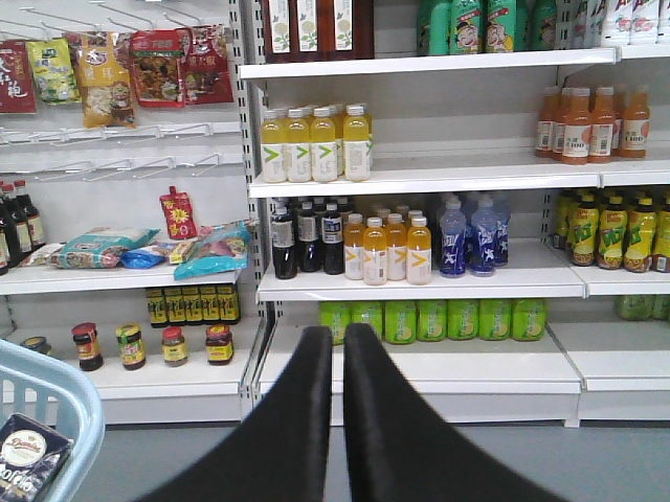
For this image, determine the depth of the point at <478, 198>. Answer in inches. 56.8 inches
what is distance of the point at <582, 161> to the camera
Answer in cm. 138.8 centimeters
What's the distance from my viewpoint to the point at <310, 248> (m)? 1.508 meters
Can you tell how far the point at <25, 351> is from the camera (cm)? 36.5 centimeters
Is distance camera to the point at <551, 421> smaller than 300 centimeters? yes
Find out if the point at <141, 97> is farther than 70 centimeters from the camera yes
